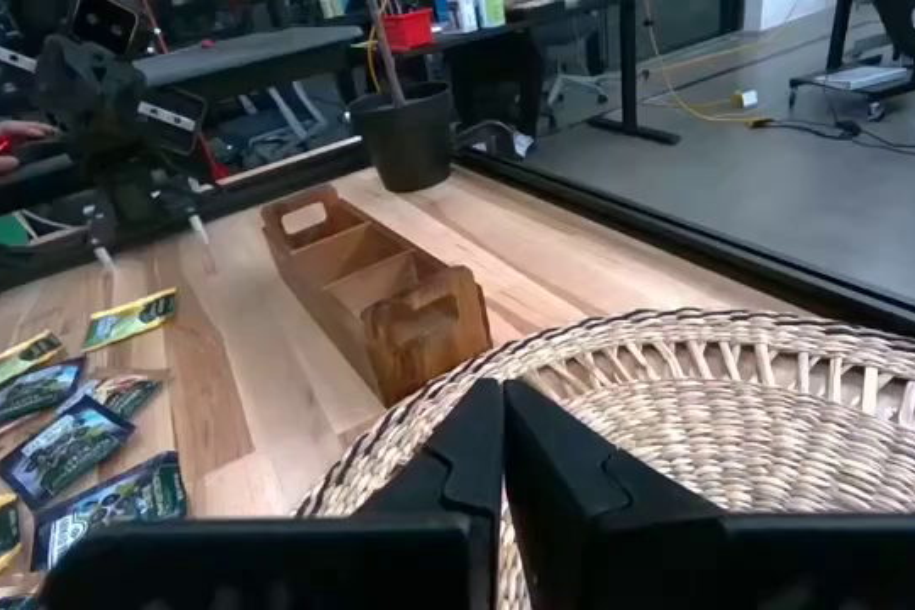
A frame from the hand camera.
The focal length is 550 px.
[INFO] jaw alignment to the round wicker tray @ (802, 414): right: 15.3 centimeters, down: 8.3 centimeters
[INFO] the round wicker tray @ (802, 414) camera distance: 25.8 centimeters
